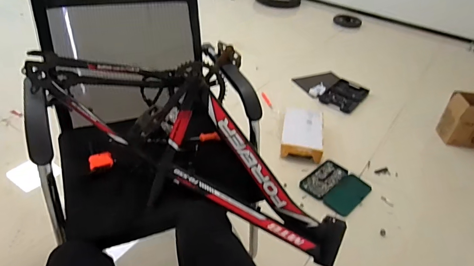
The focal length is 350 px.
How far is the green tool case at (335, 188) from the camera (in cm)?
157.8
